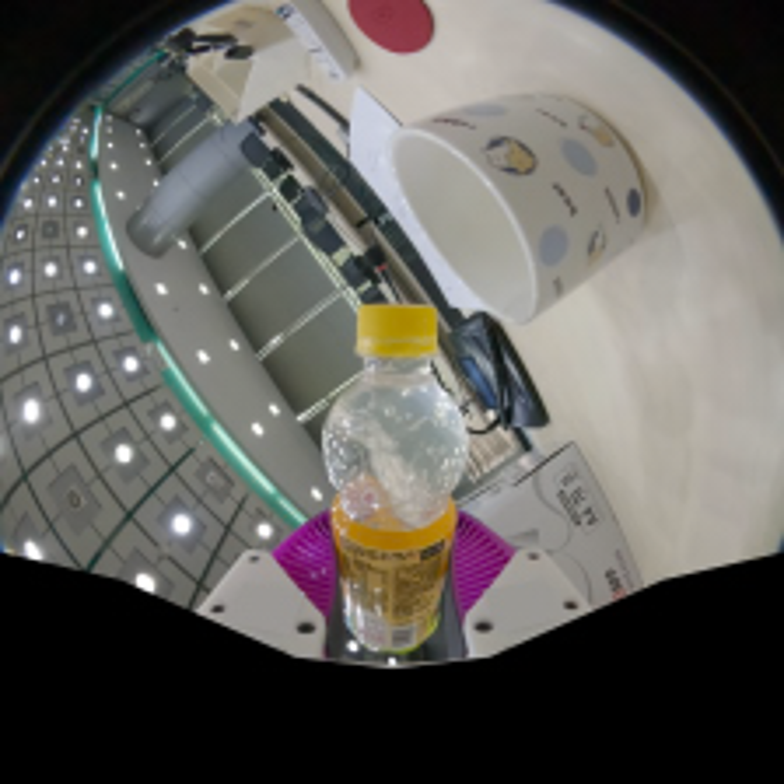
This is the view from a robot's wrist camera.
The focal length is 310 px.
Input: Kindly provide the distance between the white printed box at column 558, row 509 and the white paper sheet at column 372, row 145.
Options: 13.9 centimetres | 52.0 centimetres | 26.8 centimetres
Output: 52.0 centimetres
